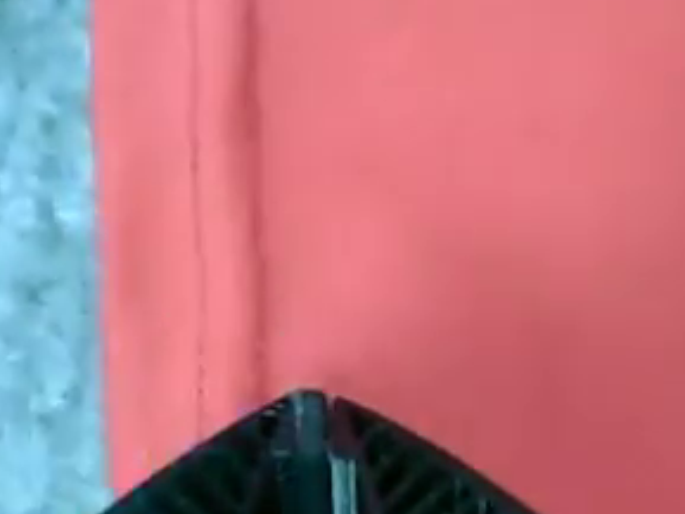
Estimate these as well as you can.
Operator: How far from the camera would you say the spot at [98, 349] is, in centimeters? Round it. Say it as you would aloud.
Robot: Thirteen centimetres
Operator: Straight-line distance, the red cloth at [660, 119] to the spot at [188, 145], in centimeters? Round it. Say it as you would aloud.
Robot: Six centimetres
Operator: distance camera the red cloth at [660, 119]
In centimeters, please. Round it. Say it as you would aloud.
Robot: Thirteen centimetres
Operator: Along the viewing direction, how far away is the spot at [650, 5], in centimeters? Round it. Say it as you would aloud.
Robot: Thirteen centimetres
